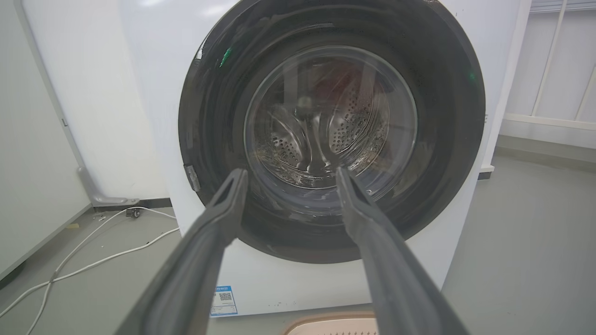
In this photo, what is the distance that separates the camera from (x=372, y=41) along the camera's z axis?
0.331 metres

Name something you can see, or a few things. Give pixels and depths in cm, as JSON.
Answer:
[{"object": "door", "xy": [447, 140], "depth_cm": 38.1}]

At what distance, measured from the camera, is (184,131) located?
349 millimetres

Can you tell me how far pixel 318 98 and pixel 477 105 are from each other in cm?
25.3

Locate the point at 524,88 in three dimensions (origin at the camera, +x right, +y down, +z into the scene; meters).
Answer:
(1.377, -0.438, 1.313)

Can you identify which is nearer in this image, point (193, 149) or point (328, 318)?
point (193, 149)

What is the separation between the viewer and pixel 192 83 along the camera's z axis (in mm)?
324

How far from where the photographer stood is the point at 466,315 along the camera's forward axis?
56.6 cm

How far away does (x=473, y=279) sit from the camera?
66.3 centimetres

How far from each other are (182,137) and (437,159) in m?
0.427

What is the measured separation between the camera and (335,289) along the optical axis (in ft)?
1.836

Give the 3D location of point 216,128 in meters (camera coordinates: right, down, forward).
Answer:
(-0.125, -0.051, 0.362)

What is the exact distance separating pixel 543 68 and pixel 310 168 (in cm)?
169.5

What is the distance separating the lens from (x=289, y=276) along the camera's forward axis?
53.0 centimetres

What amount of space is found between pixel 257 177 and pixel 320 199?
145 mm

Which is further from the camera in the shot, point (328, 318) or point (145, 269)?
point (145, 269)

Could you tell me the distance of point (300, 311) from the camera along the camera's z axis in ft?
1.961

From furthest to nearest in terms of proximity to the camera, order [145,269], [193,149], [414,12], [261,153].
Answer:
[145,269] > [261,153] > [193,149] > [414,12]
